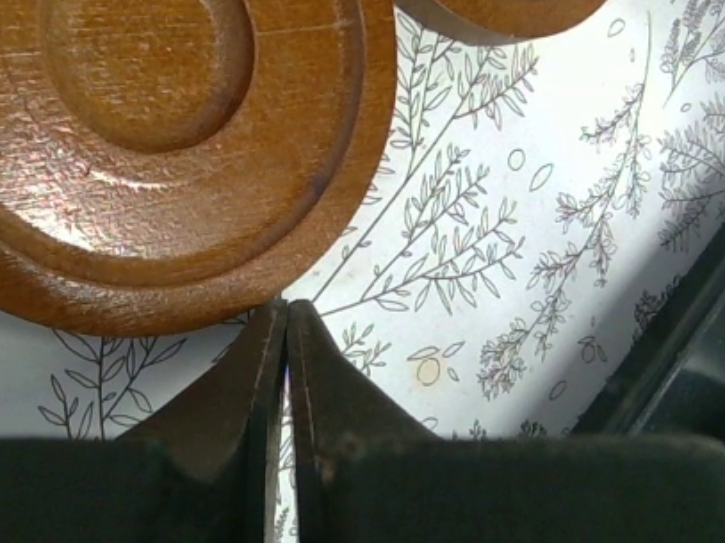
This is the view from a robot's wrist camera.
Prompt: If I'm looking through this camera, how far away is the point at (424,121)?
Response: Around 17.1cm.

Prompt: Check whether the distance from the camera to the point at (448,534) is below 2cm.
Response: Nope

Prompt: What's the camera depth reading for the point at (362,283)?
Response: 16.5cm.

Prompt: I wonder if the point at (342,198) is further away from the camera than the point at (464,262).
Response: Nope

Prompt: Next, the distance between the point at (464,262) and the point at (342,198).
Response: Around 5.1cm, point to point.

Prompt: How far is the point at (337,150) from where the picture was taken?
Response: About 14.4cm from the camera.

